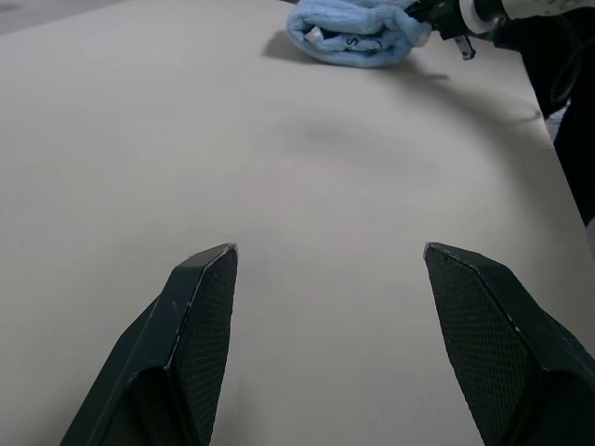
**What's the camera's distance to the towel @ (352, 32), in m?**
0.404 meters

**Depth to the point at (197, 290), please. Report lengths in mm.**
71 millimeters

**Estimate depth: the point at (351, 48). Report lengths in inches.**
16.3 inches

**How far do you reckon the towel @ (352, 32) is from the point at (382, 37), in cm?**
3.4 centimeters

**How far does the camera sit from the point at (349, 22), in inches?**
15.5 inches

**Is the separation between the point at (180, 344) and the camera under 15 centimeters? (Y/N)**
Y

